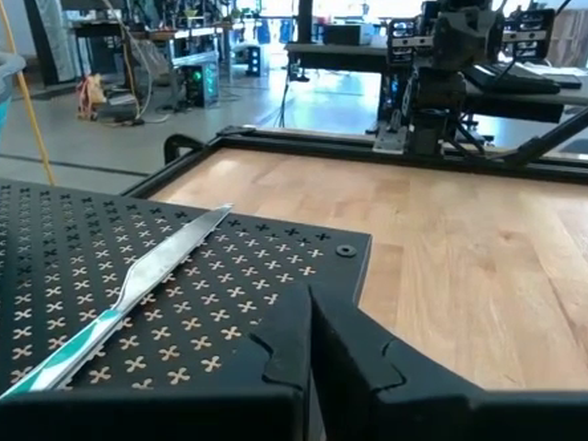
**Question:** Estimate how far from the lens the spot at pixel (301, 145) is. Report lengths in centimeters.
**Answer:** Around 78.6 cm

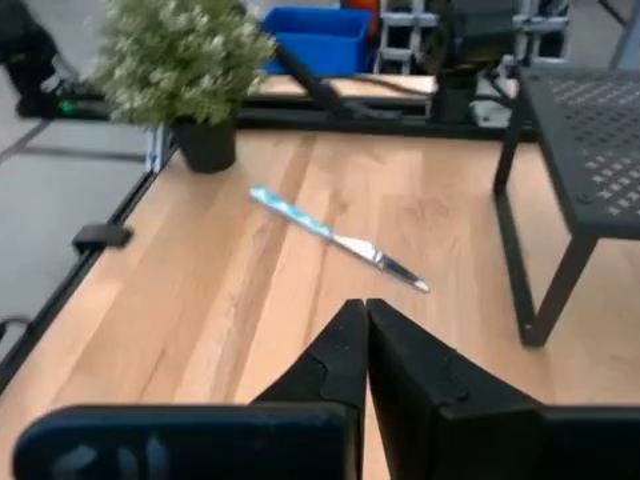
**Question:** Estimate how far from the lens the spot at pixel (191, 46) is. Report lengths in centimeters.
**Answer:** Around 39.4 cm

